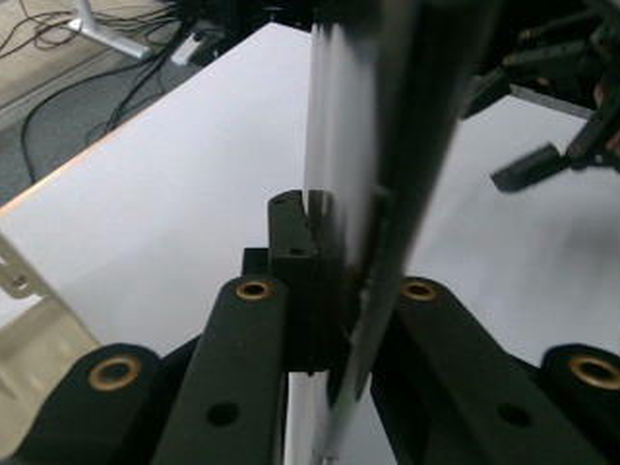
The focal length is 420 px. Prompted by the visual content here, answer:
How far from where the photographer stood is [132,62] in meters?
1.716

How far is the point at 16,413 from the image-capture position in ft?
0.901

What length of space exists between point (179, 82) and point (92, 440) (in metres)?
1.768

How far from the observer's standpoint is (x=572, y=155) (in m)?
0.263

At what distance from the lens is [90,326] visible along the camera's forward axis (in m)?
0.317

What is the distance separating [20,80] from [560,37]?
198.4 centimetres

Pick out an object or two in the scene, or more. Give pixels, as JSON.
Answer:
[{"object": "magazine", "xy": [378, 175]}]

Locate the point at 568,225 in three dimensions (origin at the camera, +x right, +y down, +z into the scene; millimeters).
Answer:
(230, -6, 387)

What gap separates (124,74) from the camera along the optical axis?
1668 mm

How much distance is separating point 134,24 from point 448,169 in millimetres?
1979

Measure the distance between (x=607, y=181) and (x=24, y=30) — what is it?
237.4 centimetres

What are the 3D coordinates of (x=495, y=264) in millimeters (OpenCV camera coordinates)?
(154, 27, 361)

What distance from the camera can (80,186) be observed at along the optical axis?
1.339 ft

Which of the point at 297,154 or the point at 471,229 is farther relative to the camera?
the point at 297,154

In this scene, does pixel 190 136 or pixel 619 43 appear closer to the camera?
pixel 619 43

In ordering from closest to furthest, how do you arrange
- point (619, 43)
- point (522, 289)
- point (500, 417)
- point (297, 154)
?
1. point (500, 417)
2. point (619, 43)
3. point (522, 289)
4. point (297, 154)

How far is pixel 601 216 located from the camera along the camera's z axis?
0.394 m

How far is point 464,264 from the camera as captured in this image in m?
0.360
